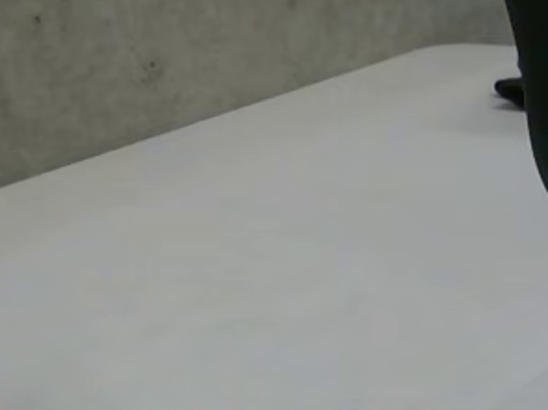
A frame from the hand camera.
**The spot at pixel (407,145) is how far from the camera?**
~0.615 metres.

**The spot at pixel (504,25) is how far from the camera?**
~1.101 metres.

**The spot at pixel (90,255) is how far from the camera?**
~0.506 metres.

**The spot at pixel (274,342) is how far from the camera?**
~0.368 metres.

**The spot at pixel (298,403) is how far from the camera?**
~0.321 metres.

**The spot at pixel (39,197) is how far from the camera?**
~0.649 metres.

